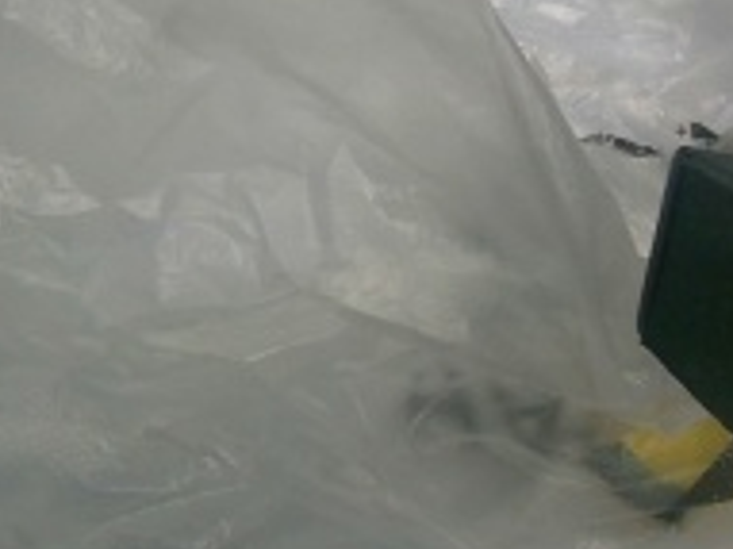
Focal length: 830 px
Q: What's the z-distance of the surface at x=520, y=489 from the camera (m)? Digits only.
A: 0.143
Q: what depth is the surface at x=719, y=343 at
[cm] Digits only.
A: 9.2
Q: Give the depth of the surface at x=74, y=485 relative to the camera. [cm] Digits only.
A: 12.3
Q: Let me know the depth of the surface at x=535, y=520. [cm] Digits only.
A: 14.1
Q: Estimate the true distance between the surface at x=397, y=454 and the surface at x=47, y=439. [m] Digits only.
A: 0.056
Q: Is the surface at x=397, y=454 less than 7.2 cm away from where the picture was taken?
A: No.
